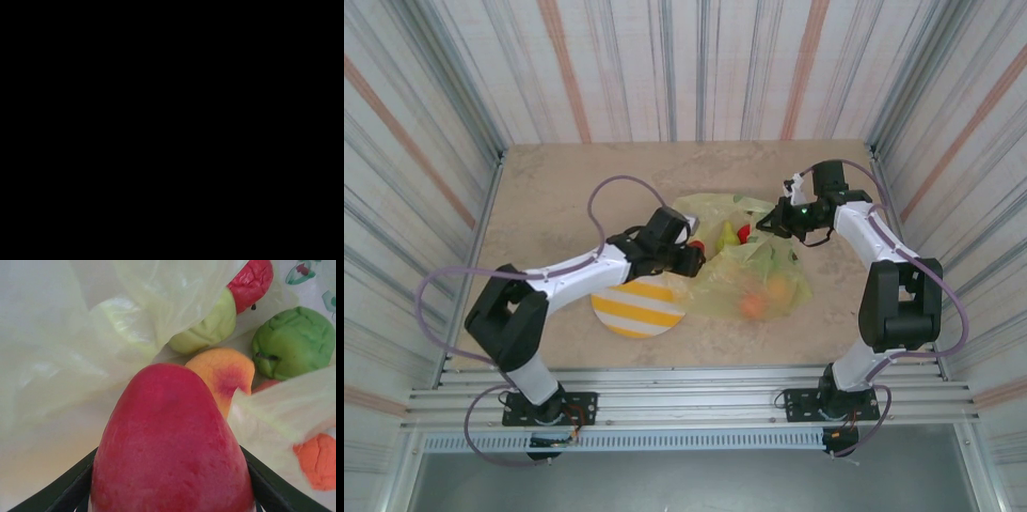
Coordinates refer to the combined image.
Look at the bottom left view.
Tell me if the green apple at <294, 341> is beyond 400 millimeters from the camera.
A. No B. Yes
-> A
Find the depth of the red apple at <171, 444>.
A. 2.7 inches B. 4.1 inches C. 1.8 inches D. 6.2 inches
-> A
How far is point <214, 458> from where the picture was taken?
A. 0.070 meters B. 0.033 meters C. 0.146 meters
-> A
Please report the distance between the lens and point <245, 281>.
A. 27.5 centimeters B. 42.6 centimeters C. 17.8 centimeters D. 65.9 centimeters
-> C
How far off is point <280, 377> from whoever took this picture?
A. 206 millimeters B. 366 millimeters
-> A
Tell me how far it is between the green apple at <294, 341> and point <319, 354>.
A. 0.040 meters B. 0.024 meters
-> B
